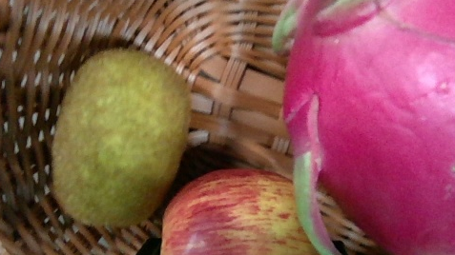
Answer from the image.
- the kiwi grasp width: 4.4 cm
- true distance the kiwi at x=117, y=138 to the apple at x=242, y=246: 5.5 cm
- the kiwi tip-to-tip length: 6.5 cm
